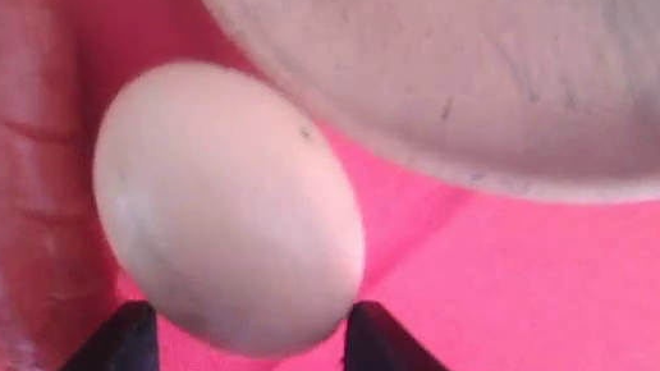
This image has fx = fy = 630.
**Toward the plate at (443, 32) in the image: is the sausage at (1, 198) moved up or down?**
up

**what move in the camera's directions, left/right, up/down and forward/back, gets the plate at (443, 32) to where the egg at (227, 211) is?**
1.5 in left, 1.3 in down, 0.7 in back

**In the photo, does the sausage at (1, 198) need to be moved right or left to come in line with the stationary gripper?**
right

